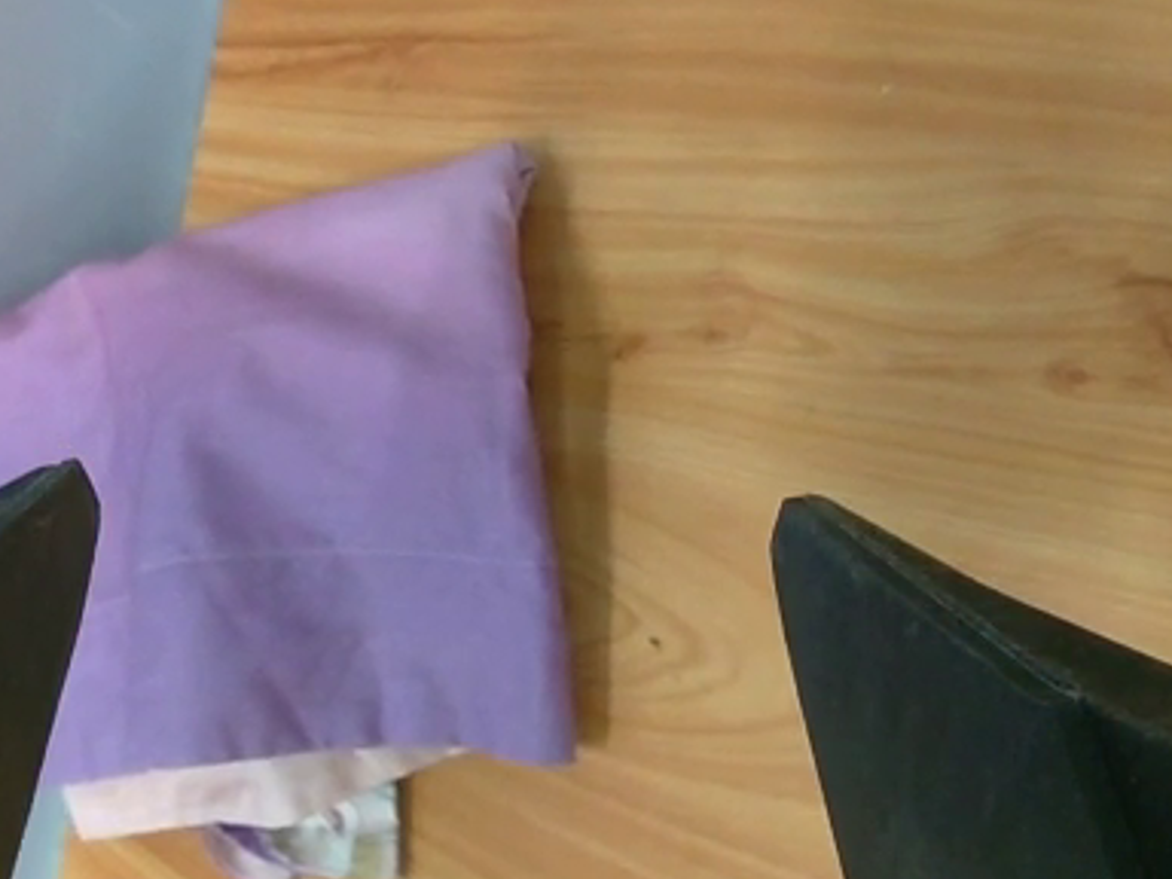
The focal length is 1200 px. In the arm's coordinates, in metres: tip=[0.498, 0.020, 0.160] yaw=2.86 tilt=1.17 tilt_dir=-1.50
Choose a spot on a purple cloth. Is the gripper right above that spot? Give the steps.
Purple cloth: at (285, 395)
Where the gripper would land: (831, 542)
Gap right in the image ≈ -0.116 m
Gap up in the image ≈ 0.033 m
Image right, in the arm's axes = (cos(yaw), sin(yaw)) = (cos(2.86), sin(2.86)) = (-0.961, 0.278)
Image up, in the arm's axes = (-sin(yaw), cos(yaw)) = (-0.278, -0.961)
Move = gap right · image right + gap up · image up = -0.116 · (-0.961, 0.278) + 0.033 · (-0.278, -0.961) = (0.102, -0.064) m
Goal = tip + move = (0.498, 0.020) + (0.102, -0.064) = (0.600, -0.044) m
Length of the move = √(0.102² + (-0.064)²) = 0.120 m
Lined up (within 0.02 m)? 0.120 ≥ 0.02, so no
